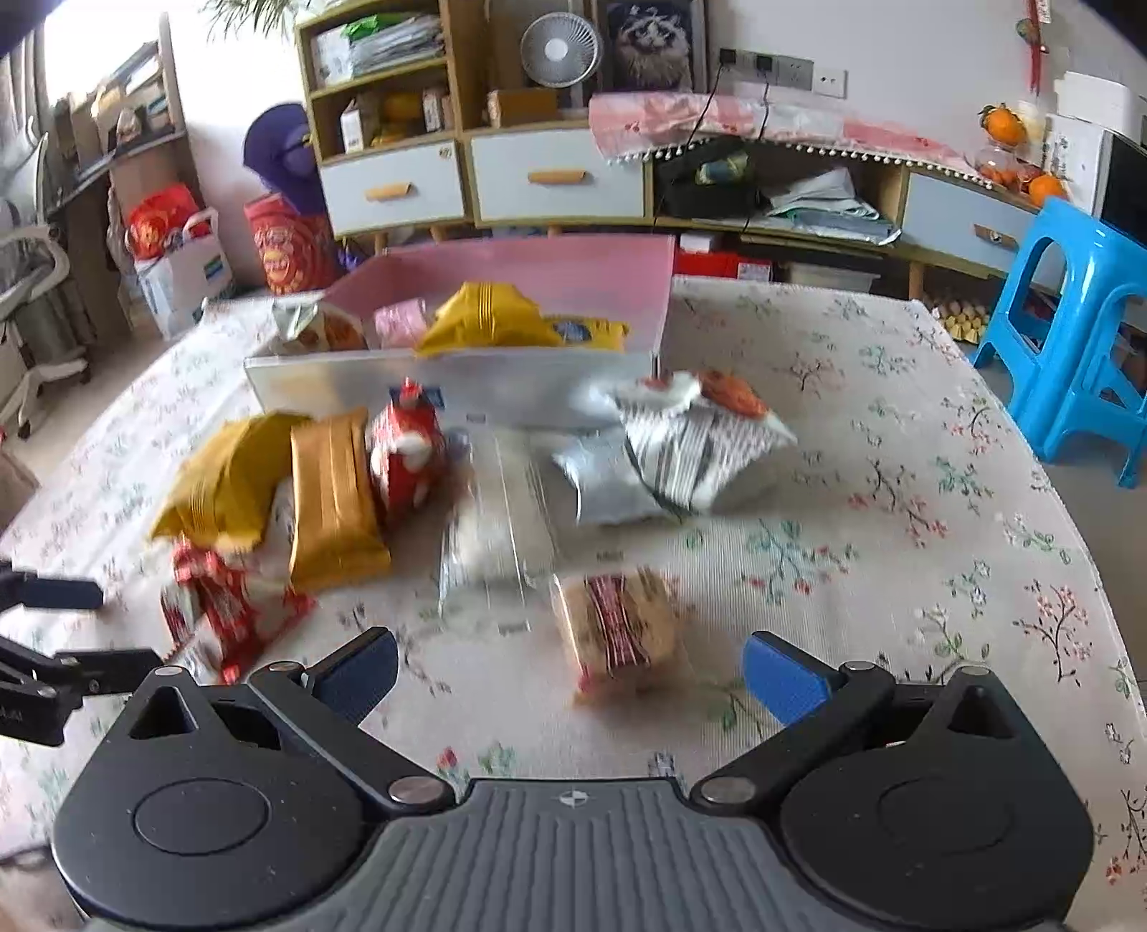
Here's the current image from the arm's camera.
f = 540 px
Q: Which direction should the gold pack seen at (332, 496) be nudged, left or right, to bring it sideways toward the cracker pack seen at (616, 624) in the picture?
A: Right
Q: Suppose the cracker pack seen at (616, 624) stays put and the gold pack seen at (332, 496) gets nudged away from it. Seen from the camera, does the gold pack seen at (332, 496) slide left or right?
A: Left
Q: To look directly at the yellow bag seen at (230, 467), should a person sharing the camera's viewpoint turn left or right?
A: Left
